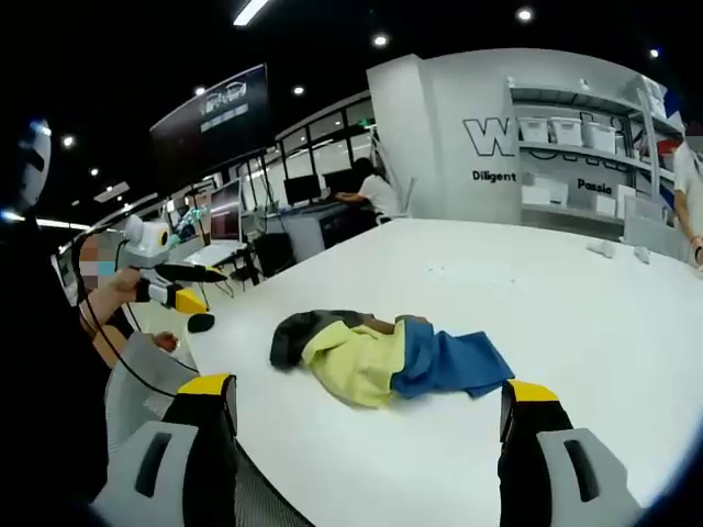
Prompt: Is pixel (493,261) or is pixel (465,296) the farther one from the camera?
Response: pixel (493,261)

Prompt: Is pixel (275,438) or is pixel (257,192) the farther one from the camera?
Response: pixel (257,192)

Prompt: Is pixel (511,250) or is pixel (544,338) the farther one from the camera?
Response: pixel (511,250)

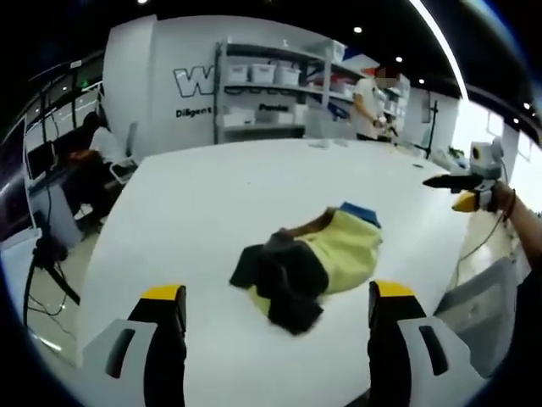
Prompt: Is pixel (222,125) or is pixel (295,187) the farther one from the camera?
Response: pixel (222,125)

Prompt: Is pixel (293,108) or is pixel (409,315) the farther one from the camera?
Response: pixel (293,108)

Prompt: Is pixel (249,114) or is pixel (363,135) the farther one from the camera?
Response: pixel (249,114)

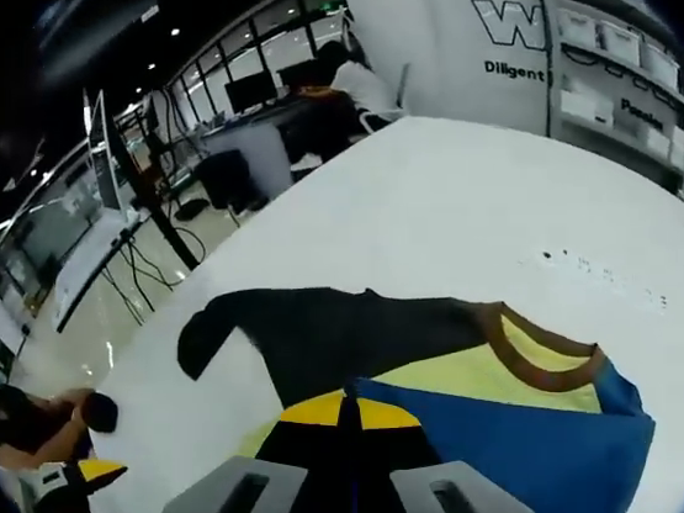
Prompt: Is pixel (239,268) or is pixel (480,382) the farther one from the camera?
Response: pixel (239,268)

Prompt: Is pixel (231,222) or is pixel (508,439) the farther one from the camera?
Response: pixel (231,222)

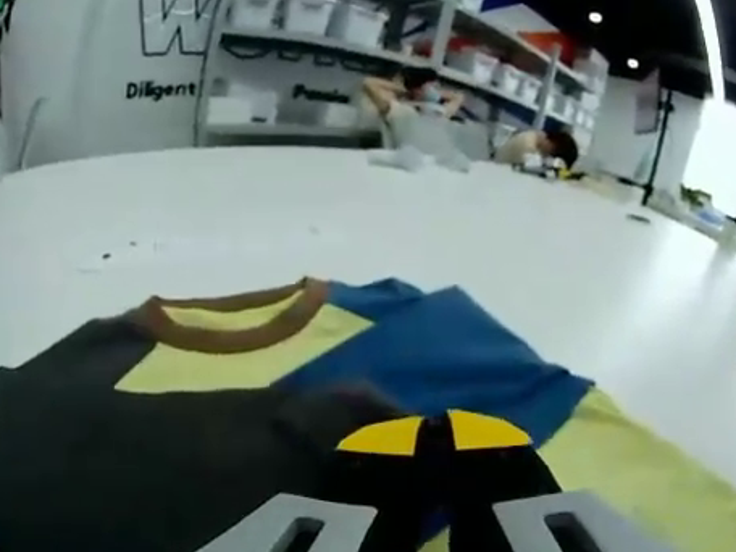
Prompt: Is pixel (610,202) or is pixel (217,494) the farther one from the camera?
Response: pixel (610,202)

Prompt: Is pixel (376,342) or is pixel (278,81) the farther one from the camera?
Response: pixel (278,81)

